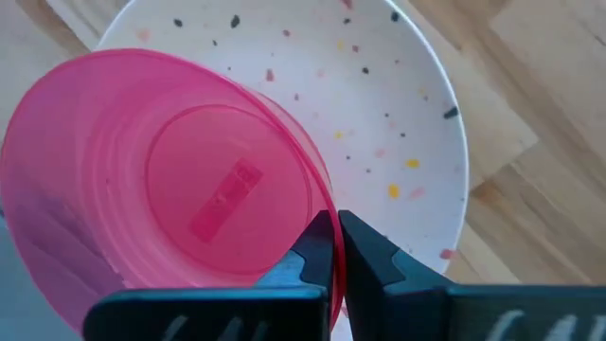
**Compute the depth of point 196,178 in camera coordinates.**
0.138 meters

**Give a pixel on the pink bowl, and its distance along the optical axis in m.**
162,180, 0.140 meters

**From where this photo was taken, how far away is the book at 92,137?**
can't see any book

